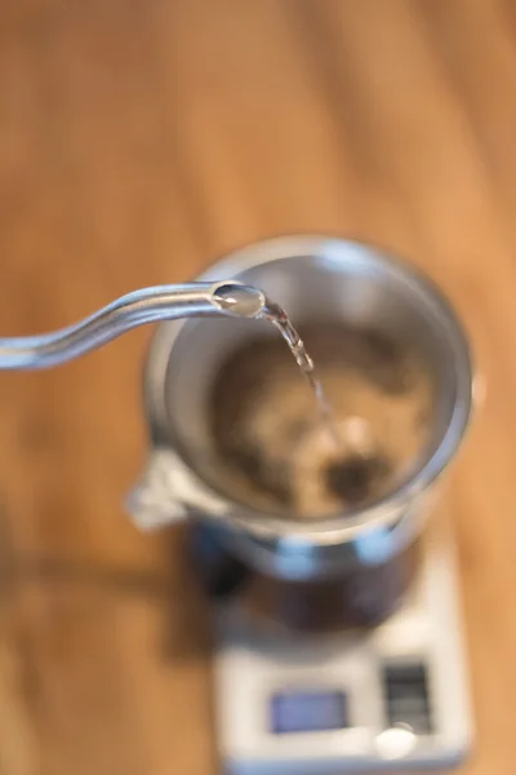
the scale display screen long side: 3.1 cm
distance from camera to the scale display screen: 63.3 cm
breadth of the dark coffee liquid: 8.6 cm
